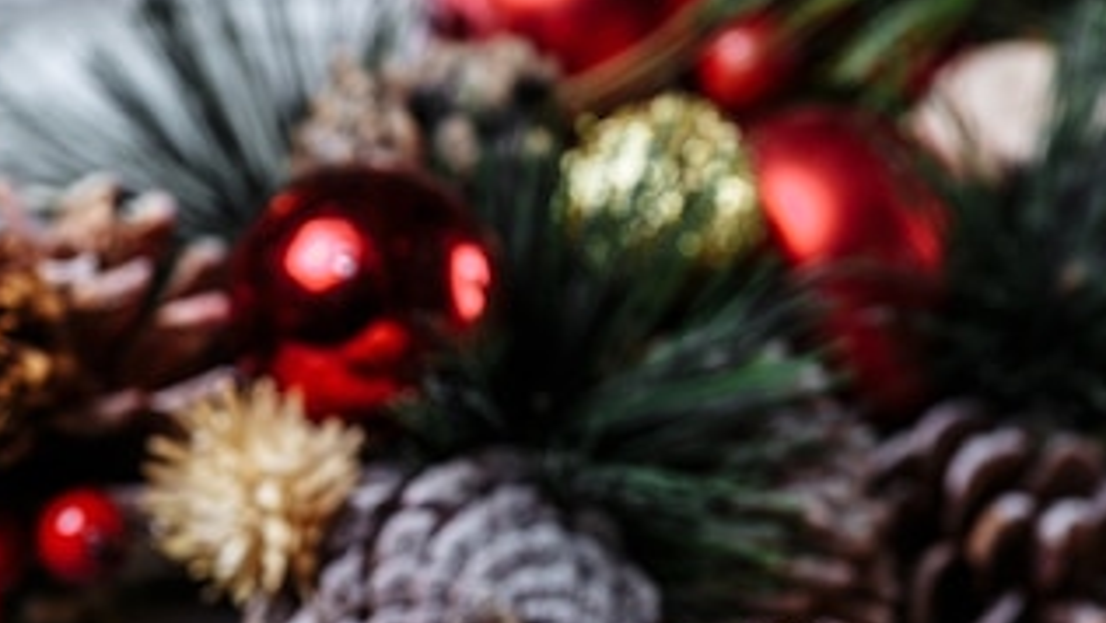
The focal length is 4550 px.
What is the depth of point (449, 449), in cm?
74.9
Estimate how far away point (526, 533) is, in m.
0.731
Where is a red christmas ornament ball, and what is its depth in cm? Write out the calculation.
Location: (855, 236)
Edge pixels: (806, 106), (915, 404)
Apparent size = √((915 − 806)² + (404 − 106)²) = 317 px
Actual size ≈ 5.7 cm
Distance = focal length × actual size ÷ apparent size = 4550 × 5.7 ÷ 317 = 81.8 cm
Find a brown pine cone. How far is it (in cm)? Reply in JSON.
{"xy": [449, 586], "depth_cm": 72.8}
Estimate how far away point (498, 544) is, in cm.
72.9
